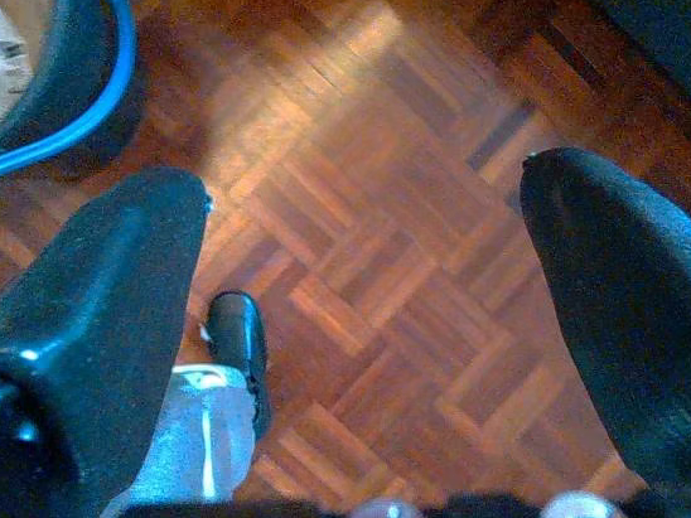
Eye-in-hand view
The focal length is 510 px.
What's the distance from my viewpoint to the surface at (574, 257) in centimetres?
8.1 centimeters

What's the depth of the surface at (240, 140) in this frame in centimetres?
64.6 centimeters

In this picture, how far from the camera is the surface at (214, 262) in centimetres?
65.5 centimeters

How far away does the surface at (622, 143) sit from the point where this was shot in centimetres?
68.6 centimeters

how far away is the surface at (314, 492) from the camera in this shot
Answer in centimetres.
68.3 centimeters

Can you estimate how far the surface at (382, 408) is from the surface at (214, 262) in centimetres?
29.3 centimeters

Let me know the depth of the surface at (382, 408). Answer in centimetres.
67.8 centimeters

